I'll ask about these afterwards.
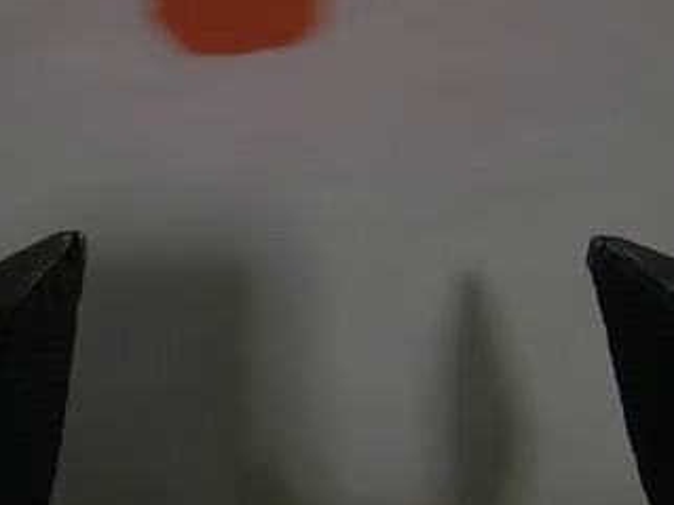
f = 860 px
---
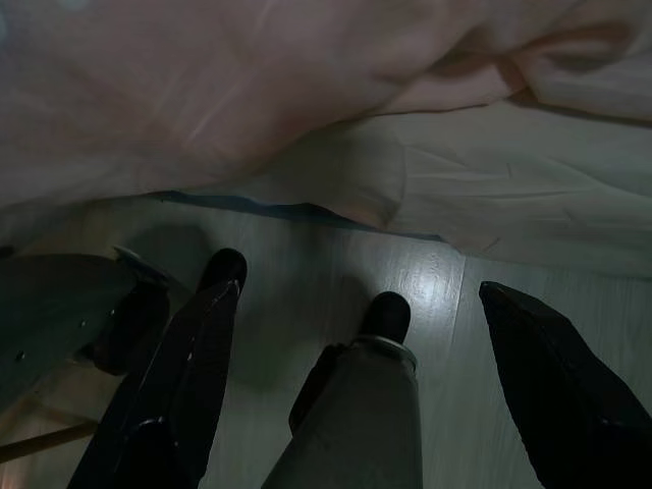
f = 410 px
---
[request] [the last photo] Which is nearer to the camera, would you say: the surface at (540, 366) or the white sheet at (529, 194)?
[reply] surface at (540, 366)
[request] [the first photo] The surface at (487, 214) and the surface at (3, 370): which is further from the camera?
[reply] surface at (487, 214)
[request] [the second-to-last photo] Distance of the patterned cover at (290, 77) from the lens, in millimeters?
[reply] 170
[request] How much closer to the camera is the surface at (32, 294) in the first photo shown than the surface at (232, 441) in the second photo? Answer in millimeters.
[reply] 583
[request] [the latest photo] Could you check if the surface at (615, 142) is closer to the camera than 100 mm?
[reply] No.
